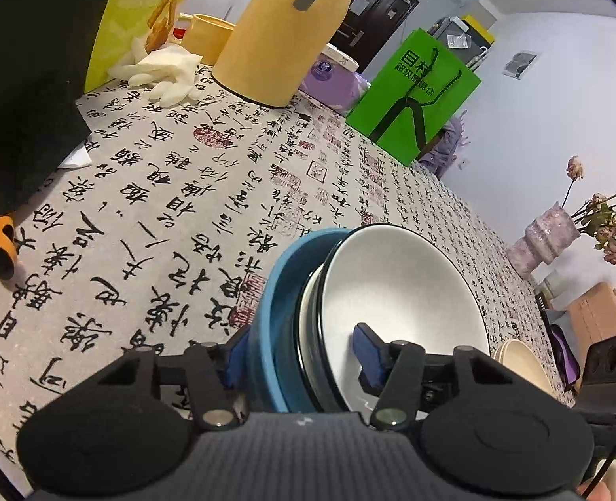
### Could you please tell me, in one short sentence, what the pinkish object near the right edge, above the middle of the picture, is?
It is a vase holding flowers.

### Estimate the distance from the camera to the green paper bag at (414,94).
Maybe 53.7 cm.

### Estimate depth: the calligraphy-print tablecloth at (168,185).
The camera is 21.6 cm from the calligraphy-print tablecloth at (168,185).

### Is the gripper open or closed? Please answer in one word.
Open

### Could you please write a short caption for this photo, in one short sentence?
A gripper reaches around white and blue bowls on a table covered with a calligraphy-print cloth.

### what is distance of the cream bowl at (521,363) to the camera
31.8 cm from the camera.

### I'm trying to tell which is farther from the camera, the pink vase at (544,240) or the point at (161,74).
The pink vase.

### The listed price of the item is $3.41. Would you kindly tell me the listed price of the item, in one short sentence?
The listed price is $3.41.

